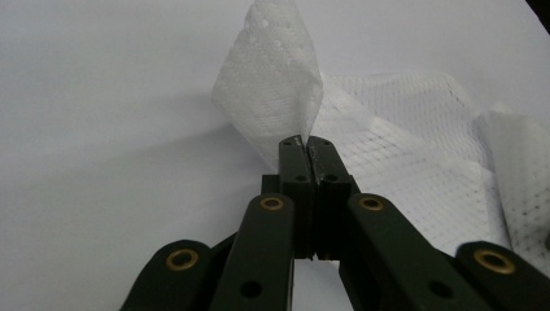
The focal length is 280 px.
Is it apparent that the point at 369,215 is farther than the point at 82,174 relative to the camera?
No

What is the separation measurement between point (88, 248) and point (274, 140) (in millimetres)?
76

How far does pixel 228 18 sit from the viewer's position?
0.521ft

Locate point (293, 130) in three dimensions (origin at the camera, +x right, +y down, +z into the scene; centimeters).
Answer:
(0.8, -1.1, 11.6)

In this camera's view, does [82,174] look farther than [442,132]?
No

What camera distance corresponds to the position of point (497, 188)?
0.216m

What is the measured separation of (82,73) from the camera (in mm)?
114

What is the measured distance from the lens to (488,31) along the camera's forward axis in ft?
1.053

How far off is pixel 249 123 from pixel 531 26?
0.484 m

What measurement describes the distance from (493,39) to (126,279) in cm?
41.4

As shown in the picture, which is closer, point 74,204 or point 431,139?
point 74,204

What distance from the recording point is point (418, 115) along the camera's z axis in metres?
0.204

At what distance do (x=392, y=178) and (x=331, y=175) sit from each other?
103 millimetres

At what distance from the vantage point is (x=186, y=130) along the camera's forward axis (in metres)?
0.124

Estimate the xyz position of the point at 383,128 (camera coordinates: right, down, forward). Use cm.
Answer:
(6.9, -1.7, 18.0)

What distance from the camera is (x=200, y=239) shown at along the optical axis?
0.361 ft

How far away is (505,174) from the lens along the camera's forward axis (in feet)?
0.713
